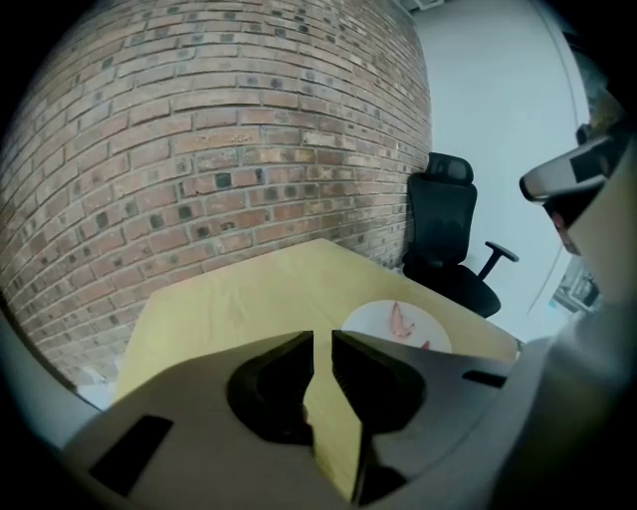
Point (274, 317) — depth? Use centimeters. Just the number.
24.5
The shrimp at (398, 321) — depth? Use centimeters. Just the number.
20.6
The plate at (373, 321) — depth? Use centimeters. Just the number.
21.5
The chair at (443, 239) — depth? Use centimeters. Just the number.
81.3
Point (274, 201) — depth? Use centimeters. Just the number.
44.1
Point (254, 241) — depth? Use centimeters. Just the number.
45.3
